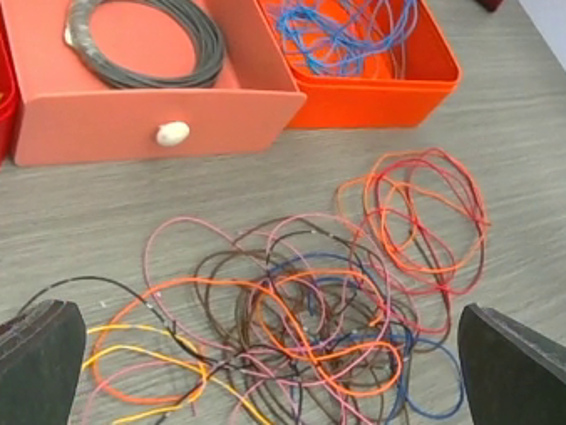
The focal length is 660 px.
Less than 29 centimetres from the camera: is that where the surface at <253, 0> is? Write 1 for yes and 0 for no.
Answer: 0
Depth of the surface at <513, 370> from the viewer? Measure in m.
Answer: 0.116
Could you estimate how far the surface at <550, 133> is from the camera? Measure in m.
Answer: 0.698
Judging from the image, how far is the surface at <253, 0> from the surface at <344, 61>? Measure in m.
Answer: 0.122
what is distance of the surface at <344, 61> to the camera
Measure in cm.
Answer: 58.0
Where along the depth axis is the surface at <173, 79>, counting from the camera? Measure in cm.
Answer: 47.1
